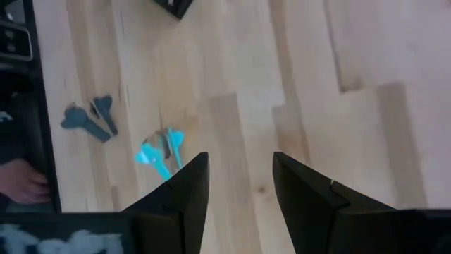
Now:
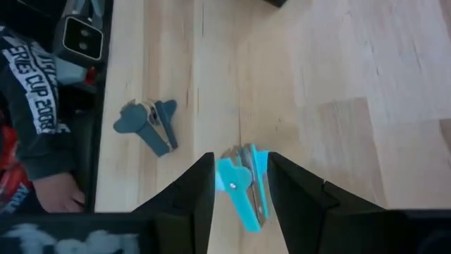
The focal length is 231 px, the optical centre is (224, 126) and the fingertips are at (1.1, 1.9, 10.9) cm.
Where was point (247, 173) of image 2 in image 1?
[164, 149]
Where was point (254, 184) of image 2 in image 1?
[171, 156]
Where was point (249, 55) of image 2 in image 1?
[162, 59]
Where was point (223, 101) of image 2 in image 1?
[146, 95]
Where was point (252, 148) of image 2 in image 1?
[169, 130]
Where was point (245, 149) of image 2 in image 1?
[165, 132]
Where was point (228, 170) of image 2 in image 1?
[150, 151]
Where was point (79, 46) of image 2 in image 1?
[8, 49]
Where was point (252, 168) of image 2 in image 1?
[169, 146]
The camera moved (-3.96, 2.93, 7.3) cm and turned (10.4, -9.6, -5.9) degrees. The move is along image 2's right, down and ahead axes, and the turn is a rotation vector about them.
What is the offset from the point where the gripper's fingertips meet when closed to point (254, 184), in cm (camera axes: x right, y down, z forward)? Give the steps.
Same point in image 1: (171, 156)
Lens distortion: small
Without the rotation = (171, 156) rotated by (-10.4, 9.6, 5.9) degrees = (204, 195)
Shift in x = 204 - 254 = -50 px
Pixels from centre = 204 - 224 = -20 px
Depth = (focal length * move right - pixels from centre * move ahead) / shift = (231 * (-3.96) - (-20) * 7.3) / (-50) = (-914.76 - (-146)) / (-50) = -768.76 / (-50) = 15.4 cm
Right of the camera = (x - centre x) * depth / focal length = (254 - 224) * 15.4 / 231 = 2.0 cm
Down from the camera = (y - centre y) * depth / focal length = (184 - 126) * 15.4 / 231 = 3.9 cm
Offset = (right, down, depth) - fingertips = (2.0, 3.9, 15.4) - (1.1, 1.9, 10.9) = (0.9, 2.0, 4.5) cm
Between the fingers? no
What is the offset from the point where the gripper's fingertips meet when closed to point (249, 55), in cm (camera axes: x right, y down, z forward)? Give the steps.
Same point in image 1: (162, 59)
Lens distortion: small
Without the rotation = (162, 59) rotated by (-10.4, 9.6, 5.9) degrees = (208, 100)
Shift in y = 100 - 55 = 45 px
Pixels from centre = 100 - 126 = -26 px
Depth = (focal length * move down - pixels from centre * move ahead) / shift = (231 * 2.93 - (-26) * 7.3) / 45 = (676.83 - (-189.8)) / 45 = 866.63 / 45 = 19.3 cm
Right of the camera = (x - centre x) * depth / focal length = (249 - 224) * 19.3 / 231 = 2.1 cm
Down from the camera = (y - centre y) * depth / focal length = (55 - 126) * 19.3 / 231 = -5.9 cm
Offset = (right, down, depth) - fingertips = (2.1, -5.9, 19.3) - (1.1, 1.9, 10.9) = (1.0, -7.8, 8.4) cm
Between the fingers? no
